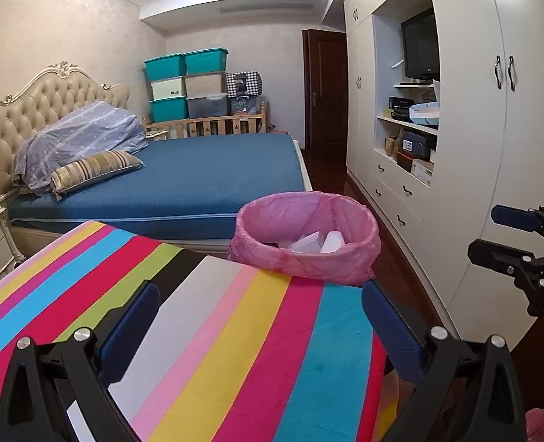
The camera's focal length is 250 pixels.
between the striped table near x=198, y=334 and the TV near x=421, y=47 which is further from camera
Tell me briefly.
The TV is farther.
Work out how far the pink bag near x=306, y=244 is from the camera's viewpoint. Tell me briefly.
Approximately 421 mm.
Need depth of the spot at pixel x=175, y=173 from the camera. Tell me briefly.
Around 1143 mm.
What depth does the camera see the spot at pixel x=224, y=27 at? Tell me briefly.
3076 mm or so.
Find the real distance, not the image one, between the striped table near x=198, y=334 and the pink bag near x=306, y=244. Tell me briefly.
Approximately 248 mm.
What's the distance to the spot at pixel x=301, y=85 from the camera position? Tell me briefly.
Estimated at 3495 mm.
Kindly provide the distance between the TV near x=421, y=47 and the spot at pixel x=351, y=32. Tell me briefly.
I'd say 1178 mm.
